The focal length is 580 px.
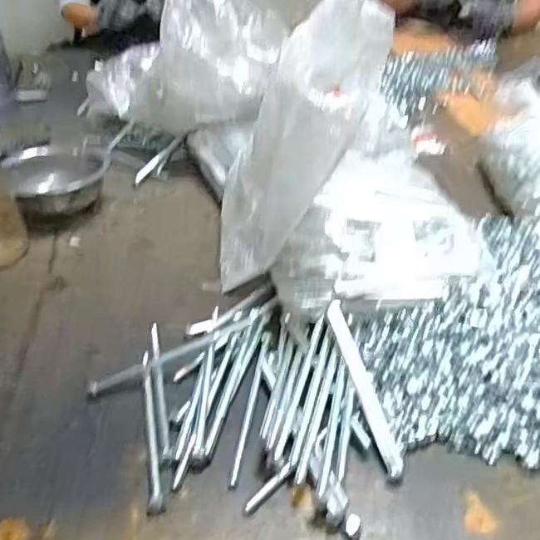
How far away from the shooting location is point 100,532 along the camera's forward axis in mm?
500

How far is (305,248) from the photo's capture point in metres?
0.681

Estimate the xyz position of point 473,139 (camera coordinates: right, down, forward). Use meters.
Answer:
(0.379, -0.243, 1.071)

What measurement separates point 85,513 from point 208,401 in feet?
0.500

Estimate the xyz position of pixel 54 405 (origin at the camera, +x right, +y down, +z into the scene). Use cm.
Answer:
(-23.4, 14.7, 62.6)

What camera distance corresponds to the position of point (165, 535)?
1.632 feet

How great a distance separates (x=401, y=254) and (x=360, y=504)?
0.286m

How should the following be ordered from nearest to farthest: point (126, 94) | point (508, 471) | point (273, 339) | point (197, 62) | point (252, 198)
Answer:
point (508, 471), point (273, 339), point (252, 198), point (197, 62), point (126, 94)

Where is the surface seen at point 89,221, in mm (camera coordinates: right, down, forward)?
(-282, -76, 900)

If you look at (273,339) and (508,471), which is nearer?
(508,471)

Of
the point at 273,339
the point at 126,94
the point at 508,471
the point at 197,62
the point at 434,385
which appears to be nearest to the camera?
the point at 508,471

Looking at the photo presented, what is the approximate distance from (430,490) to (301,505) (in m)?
0.120

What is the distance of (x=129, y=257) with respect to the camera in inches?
32.35

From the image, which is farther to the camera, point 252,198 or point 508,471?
point 252,198

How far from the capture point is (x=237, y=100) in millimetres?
933

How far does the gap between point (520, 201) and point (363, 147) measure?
0.235m

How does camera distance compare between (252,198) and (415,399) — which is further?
(252,198)

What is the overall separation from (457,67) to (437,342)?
3.227 feet

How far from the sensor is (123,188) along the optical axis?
0.971 meters

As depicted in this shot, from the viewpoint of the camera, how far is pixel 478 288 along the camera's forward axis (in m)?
0.649

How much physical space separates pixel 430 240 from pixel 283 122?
0.225 metres

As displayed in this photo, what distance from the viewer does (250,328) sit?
2.187 ft

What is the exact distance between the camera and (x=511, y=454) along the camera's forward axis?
54.8 centimetres
